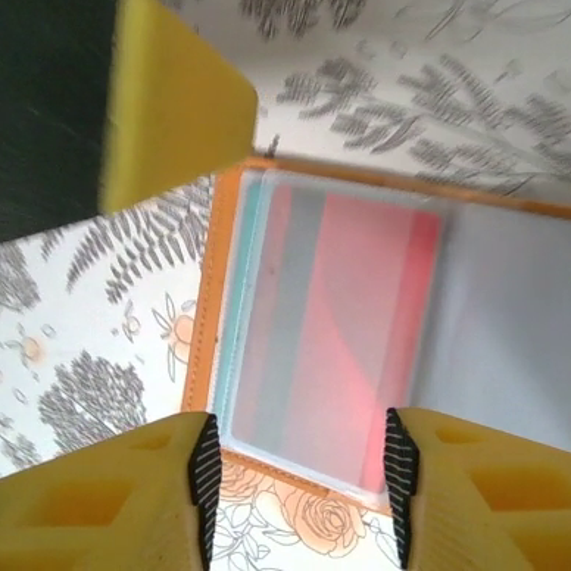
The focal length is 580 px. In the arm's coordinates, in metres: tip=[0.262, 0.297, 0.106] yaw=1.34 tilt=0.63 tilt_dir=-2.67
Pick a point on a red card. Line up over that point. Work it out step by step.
Red card: at (367, 321)
Spot straight below the gripper: (418, 345)
Gap right in the image ≈ -0.015 m
Gap up in the image ≈ 0.007 m
Image right, in the arm's axes = (cos(yaw), sin(yaw)) = (cos(1.34), sin(1.34)) = (0.229, 0.973)
Image up, in the arm's axes = (-sin(yaw), cos(yaw)) = (-0.973, 0.229)
Move = gap right · image right + gap up · image up = -0.015 · (0.229, 0.973) + 0.007 · (-0.973, 0.229) = (-0.010, -0.013) m
Goal = tip + move = (0.262, 0.297) + (-0.010, -0.013) = (0.252, 0.284) m
Length of the move = √((-0.010)² + (-0.013)²) = 0.016 m
Lined up to begin with (within 0.02 m)? 0.016 < 0.02, so yes
